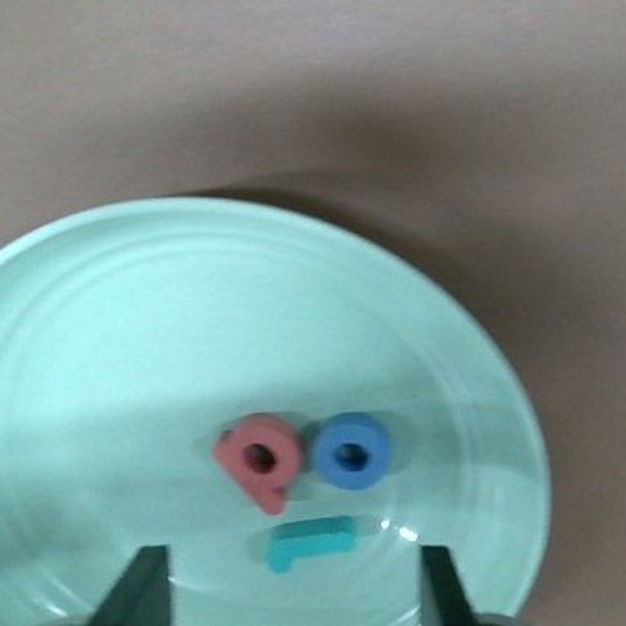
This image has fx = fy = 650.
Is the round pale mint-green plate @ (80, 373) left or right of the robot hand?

left

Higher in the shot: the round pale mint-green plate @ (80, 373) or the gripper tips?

the round pale mint-green plate @ (80, 373)

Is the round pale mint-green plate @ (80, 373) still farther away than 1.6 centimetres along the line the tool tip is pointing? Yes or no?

yes

